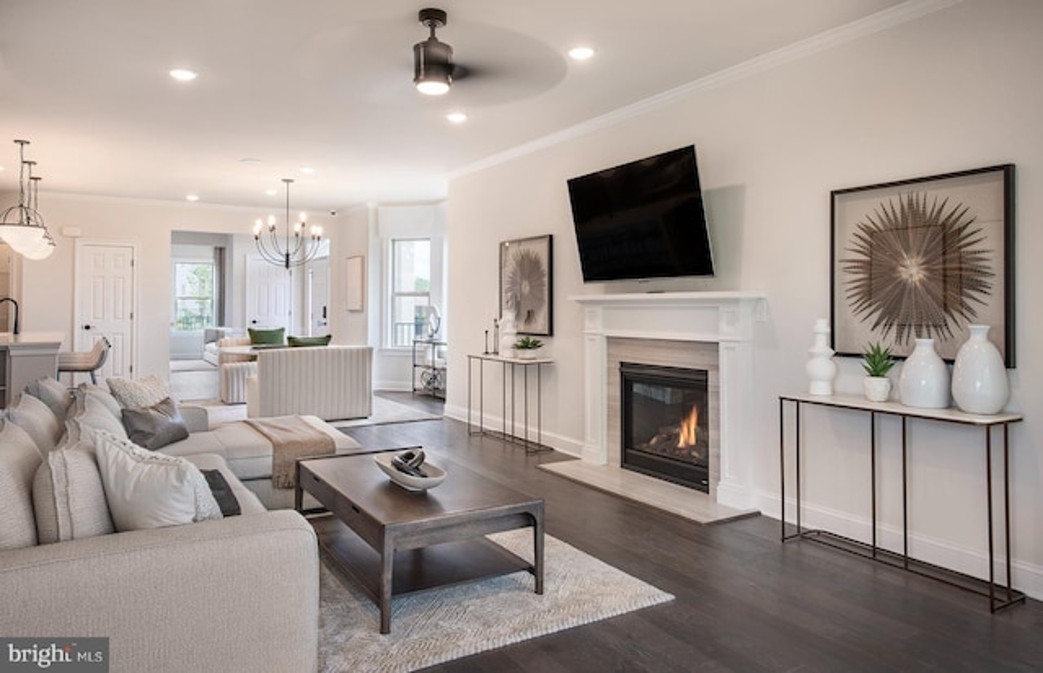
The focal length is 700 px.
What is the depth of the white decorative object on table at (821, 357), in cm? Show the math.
Edges: (821, 318), (821, 396)
Real size ≈ 39.8 cm
Apparent size = 396 - 318 = 78 px
Depth = focal length * real size / apparent size = 700 * 39.8 / 78 = 357.2 cm
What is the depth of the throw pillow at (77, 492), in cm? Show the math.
Edges: (62, 445), (77, 539)
Real size ≈ 25.4 cm
Apparent size = sqrt((77 - 62)^2 + (539 - 445)^2) = 95 px
Depth = focal length * real size / apparent size = 700 * 25.4 / 95 = 187.2 cm
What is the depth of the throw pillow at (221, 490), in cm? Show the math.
Edges: (210, 469), (234, 516)
Real size ≈ 20.2 cm
Apparent size = sqrt((234 - 210)^2 + (516 - 469)^2) = 53 px
Depth = focal length * real size / apparent size = 700 * 20.2 / 53 = 266.8 cm
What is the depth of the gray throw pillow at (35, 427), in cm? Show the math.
Edges: (10, 405), (54, 448)
Real size ≈ 23.6 cm
Apparent size = sqrt((54 - 10)^2 + (448 - 405)^2) = 62 px
Depth = focal length * real size / apparent size = 700 * 23.6 / 62 = 266.5 cm
